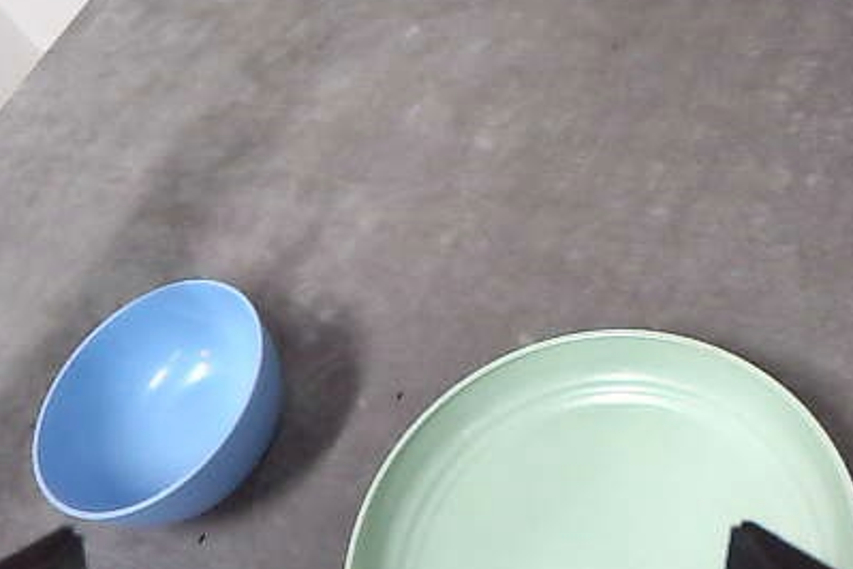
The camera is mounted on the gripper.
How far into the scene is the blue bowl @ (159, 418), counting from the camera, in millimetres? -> 531 millimetres from the camera.
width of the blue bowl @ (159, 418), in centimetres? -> It's about 13.1 centimetres across.
